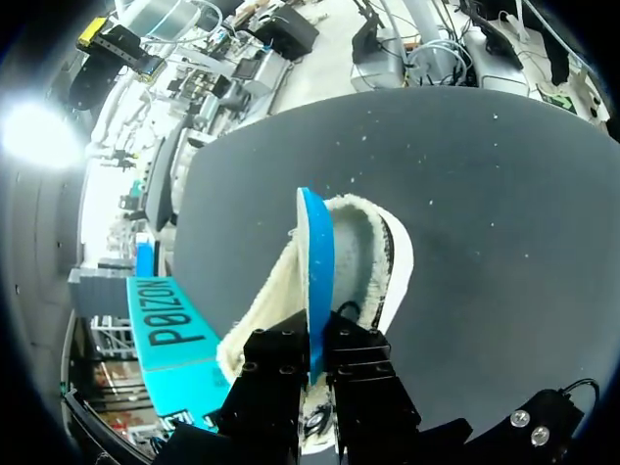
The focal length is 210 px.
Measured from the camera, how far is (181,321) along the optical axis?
0.31m

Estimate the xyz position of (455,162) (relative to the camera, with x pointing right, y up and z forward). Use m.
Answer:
(0.110, 0.054, 0.122)

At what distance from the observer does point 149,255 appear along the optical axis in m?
1.06

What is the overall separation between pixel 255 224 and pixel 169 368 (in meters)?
0.24

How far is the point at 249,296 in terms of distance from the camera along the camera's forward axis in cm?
25.6

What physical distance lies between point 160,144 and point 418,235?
2.91 m

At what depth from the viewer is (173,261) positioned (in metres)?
0.52

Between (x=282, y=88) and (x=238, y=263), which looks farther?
(x=282, y=88)

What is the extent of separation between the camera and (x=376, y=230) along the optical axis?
0.361ft

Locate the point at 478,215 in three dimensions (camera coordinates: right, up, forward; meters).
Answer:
(0.118, 0.013, 0.109)

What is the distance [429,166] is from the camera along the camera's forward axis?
13.6cm

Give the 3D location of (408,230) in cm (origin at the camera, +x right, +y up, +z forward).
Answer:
(7.4, 0.2, 14.3)

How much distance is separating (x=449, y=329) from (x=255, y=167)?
0.965ft

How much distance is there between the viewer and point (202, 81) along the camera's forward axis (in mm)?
2423

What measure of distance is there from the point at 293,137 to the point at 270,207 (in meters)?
0.09

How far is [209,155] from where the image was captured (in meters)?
0.43

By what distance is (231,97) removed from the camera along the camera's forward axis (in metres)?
1.64

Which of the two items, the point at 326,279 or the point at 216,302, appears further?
the point at 216,302

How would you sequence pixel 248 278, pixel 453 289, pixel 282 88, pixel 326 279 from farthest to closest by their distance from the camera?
pixel 282 88
pixel 248 278
pixel 453 289
pixel 326 279

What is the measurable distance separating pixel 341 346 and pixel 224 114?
110.97 inches

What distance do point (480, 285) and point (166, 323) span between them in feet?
1.46

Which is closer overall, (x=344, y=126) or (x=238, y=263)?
(x=344, y=126)

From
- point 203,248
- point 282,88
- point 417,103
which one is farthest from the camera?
point 282,88
